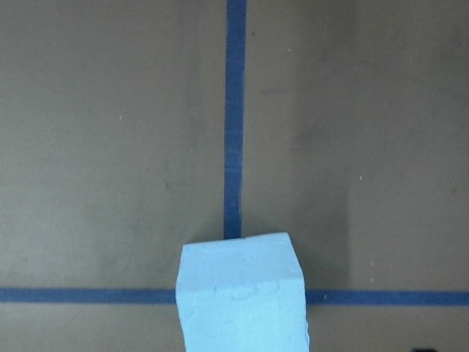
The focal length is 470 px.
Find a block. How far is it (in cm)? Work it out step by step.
Position in the image: (240, 287)
Opposite edges: (181, 325), (305, 310)
Apparent span = √((305 - 181)² + (325 - 310)²) = 125 px
Real span ≈ 5.8 cm
Depth = focal length · real span / apparent span = 470 · 5.8 / 125 = 21.8 cm
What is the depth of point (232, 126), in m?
0.255
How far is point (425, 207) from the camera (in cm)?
26.9
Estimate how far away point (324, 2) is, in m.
0.239
